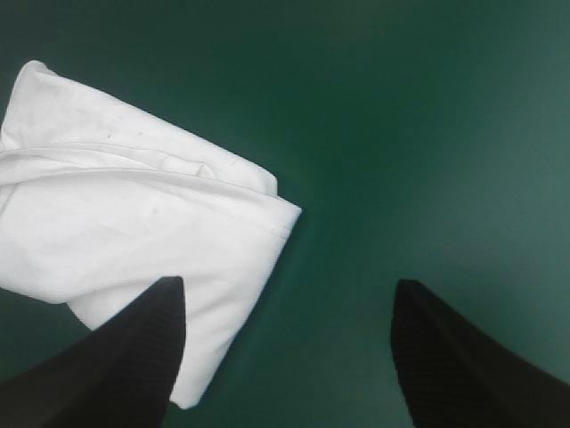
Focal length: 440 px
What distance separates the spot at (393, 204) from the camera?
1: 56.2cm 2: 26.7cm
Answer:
2
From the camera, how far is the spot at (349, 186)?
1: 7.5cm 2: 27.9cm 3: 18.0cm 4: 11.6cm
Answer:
2
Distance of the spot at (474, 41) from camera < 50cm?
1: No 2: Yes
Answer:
2
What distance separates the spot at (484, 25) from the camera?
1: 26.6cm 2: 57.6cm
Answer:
1
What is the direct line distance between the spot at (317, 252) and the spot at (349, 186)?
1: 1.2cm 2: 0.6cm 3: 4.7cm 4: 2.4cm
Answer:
3
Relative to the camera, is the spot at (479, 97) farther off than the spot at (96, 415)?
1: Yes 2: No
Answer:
1
